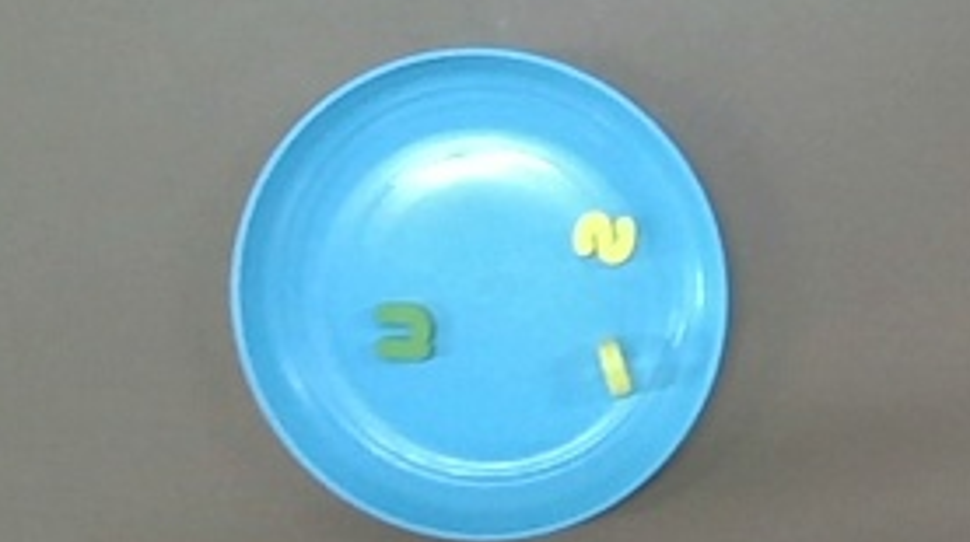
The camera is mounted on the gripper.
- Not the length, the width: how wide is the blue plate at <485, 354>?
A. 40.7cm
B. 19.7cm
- B
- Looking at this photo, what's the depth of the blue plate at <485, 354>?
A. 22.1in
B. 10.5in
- A
